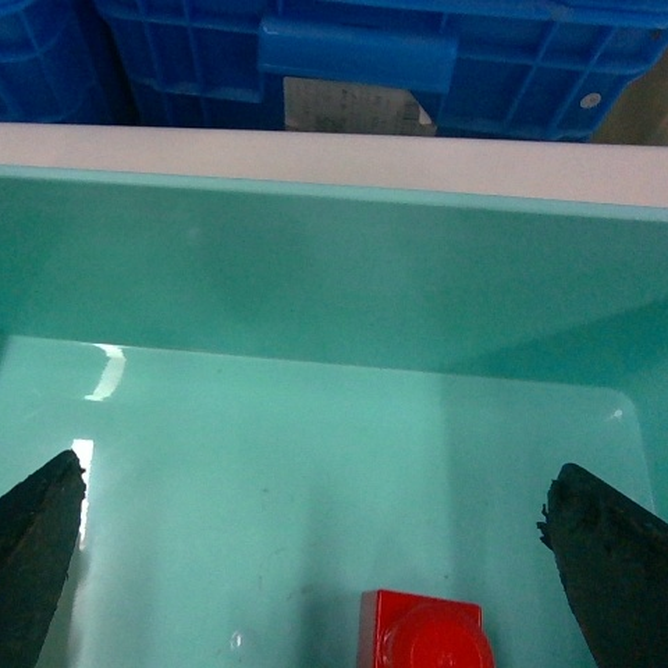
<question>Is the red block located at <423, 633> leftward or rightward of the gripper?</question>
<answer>right</answer>
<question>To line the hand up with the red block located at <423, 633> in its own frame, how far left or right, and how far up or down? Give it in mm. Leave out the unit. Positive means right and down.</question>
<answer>[32, 64]</answer>
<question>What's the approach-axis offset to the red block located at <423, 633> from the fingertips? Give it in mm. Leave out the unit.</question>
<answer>10</answer>
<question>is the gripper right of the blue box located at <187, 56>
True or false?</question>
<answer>true</answer>
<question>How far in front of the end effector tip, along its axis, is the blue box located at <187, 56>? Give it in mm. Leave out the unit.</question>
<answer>290</answer>
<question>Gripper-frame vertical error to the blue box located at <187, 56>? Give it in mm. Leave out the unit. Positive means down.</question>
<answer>-55</answer>
